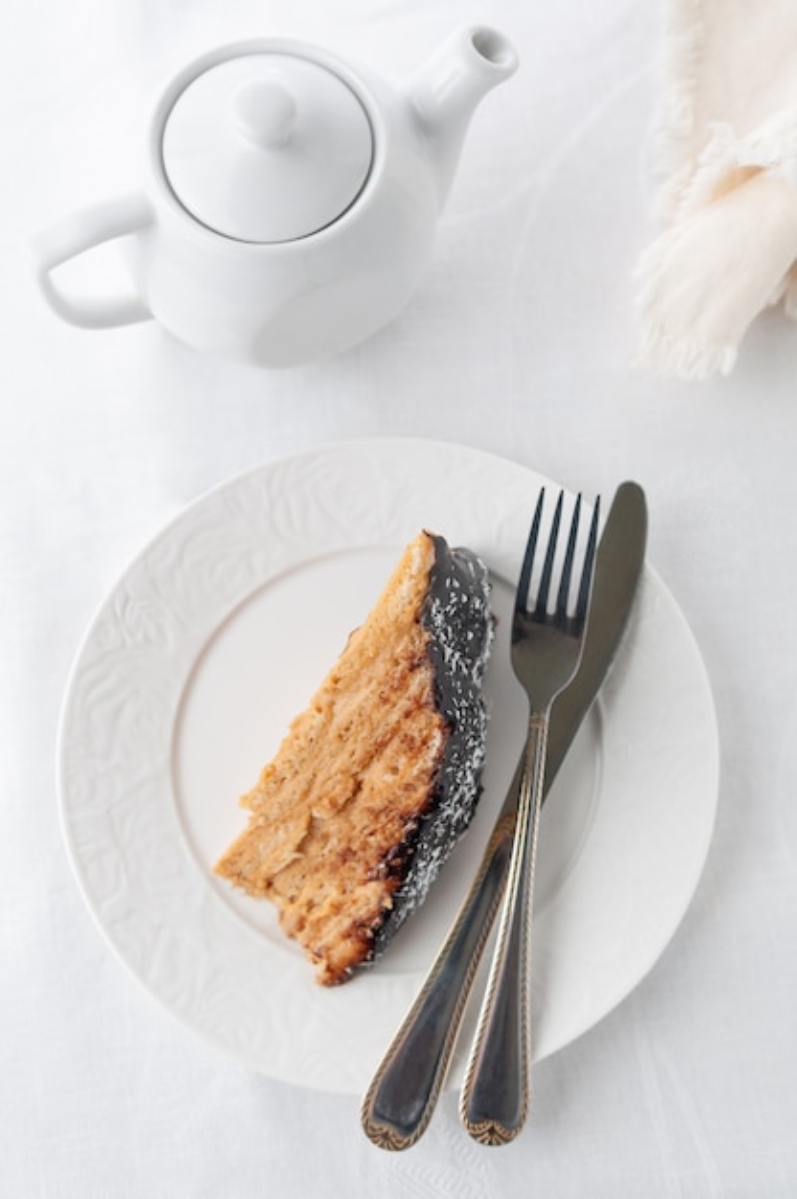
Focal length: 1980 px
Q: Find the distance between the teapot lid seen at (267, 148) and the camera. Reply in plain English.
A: Looking through the camera, the teapot lid seen at (267, 148) is about 0.562 m away.
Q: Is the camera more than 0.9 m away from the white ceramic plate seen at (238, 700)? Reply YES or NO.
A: NO
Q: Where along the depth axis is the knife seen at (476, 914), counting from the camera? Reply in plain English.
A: The camera sees the knife seen at (476, 914) at a depth of 0.620 m.
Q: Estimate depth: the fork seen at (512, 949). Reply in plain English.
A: The image puts the fork seen at (512, 949) at a depth of 0.614 m.
